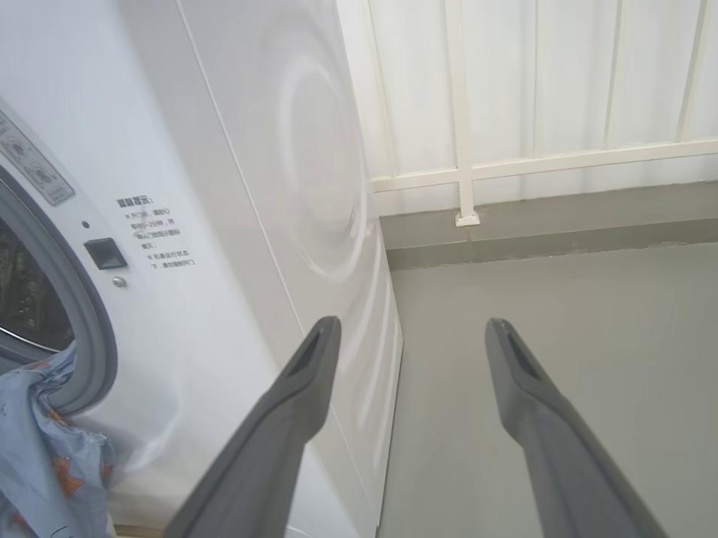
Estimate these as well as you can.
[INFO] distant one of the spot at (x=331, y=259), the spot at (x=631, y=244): The spot at (x=631, y=244).
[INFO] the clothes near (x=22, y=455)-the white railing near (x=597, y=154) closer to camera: The clothes.
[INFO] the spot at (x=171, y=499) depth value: 413 mm.
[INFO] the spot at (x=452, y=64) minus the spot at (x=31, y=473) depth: 554 mm.
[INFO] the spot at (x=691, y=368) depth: 544 mm.
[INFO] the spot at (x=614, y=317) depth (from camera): 686 mm.
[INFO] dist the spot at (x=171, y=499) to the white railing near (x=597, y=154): 1135 mm.
